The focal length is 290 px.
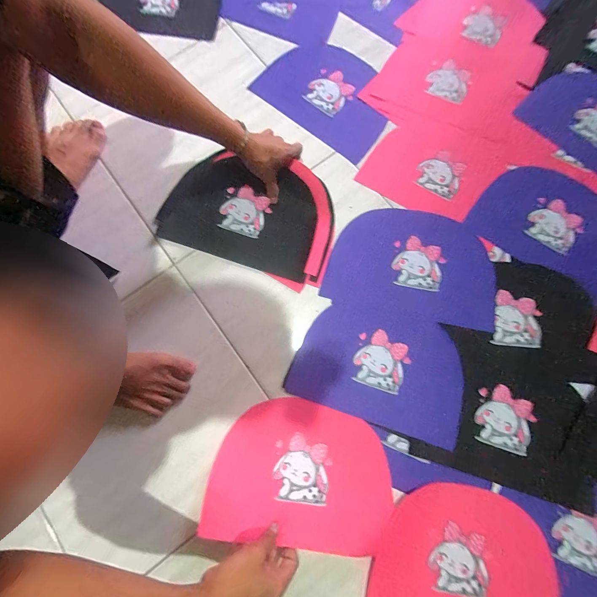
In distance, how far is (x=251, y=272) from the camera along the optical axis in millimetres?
549

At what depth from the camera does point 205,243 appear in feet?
1.830

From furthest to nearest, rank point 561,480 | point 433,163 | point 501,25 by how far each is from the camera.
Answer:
1. point 501,25
2. point 433,163
3. point 561,480

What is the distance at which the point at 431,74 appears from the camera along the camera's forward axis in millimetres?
617

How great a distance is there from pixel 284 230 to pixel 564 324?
51.9 centimetres

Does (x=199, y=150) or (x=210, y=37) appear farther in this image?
(x=210, y=37)

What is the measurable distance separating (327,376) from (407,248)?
0.917 feet

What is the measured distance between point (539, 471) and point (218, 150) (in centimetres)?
78.3

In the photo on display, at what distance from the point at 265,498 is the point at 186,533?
14.8 centimetres

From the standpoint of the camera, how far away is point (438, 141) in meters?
0.594

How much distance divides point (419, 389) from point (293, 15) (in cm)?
82.7

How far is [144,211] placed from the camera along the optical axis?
61.3 centimetres

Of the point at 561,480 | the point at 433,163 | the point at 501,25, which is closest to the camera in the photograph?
the point at 561,480

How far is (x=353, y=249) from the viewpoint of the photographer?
55.5 centimetres

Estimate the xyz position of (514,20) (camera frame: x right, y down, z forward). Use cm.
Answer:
(46.4, -59.7, 63.4)

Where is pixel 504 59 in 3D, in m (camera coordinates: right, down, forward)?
(0.434, -0.504, 0.621)

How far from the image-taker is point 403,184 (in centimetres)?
57.9

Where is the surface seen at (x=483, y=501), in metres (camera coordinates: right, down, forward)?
(0.293, 0.322, 0.466)

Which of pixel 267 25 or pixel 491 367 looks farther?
pixel 267 25

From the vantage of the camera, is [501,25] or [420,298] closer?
[420,298]

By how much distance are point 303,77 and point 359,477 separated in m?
0.777

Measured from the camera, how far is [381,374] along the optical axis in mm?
508

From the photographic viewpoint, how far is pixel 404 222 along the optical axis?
55.6 centimetres
